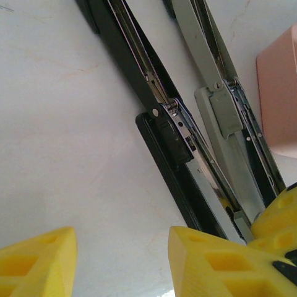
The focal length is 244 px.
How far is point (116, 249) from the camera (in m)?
0.162
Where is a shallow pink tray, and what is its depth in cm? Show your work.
Position in the image: (285, 99)
Endpoints: (286, 31), (286, 155)
Size in the image = 155 - 31 = 124 px
Actual size ≈ 11.7 cm
Depth = focal length * actual size / size in the image = 244 * 11.7 / 124 = 23.0 cm
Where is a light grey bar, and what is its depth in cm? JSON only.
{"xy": [223, 112], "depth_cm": 20.2}
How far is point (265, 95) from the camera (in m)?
0.241
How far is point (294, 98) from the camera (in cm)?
20.7
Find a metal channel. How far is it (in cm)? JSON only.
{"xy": [184, 131], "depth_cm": 17.1}
